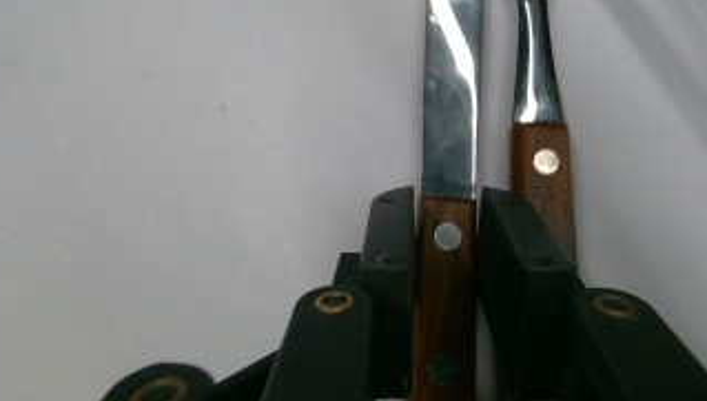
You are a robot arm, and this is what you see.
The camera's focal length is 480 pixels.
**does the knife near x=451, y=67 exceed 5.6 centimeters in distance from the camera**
Yes.

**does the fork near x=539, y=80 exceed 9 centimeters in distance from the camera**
Yes.

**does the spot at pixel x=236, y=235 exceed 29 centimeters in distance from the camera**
No.

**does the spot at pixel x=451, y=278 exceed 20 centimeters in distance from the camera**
No.

